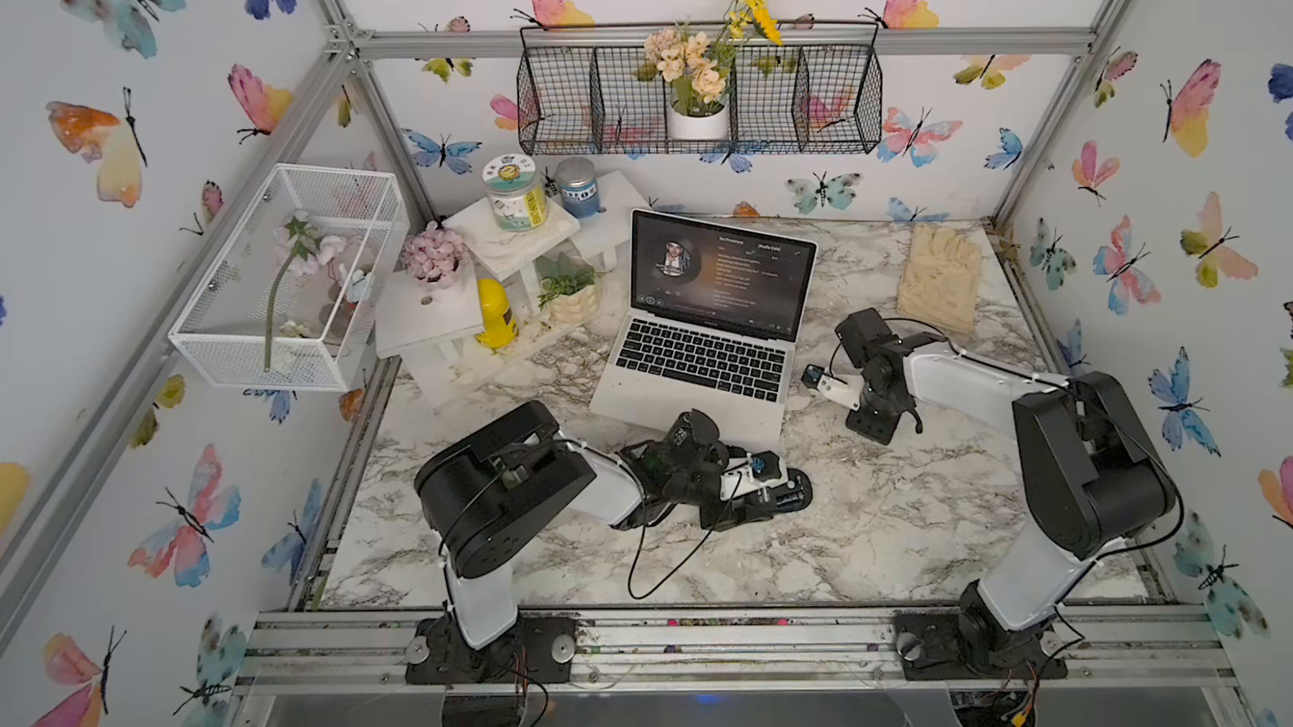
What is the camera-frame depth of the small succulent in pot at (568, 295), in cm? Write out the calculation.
Physical size ~ 10.5 cm
Edge pixels: (537, 295), (599, 295)
Apparent size = 599 - 537 = 62 px
Focal length ~ 600 px
Depth = focal length * physical size / apparent size = 600 * 10.5 / 62 = 101.6 cm
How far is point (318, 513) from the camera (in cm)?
91.1
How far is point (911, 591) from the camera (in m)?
0.802
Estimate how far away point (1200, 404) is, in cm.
78.6
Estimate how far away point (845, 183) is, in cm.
120.4
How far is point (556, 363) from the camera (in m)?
1.025
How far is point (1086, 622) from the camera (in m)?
0.789
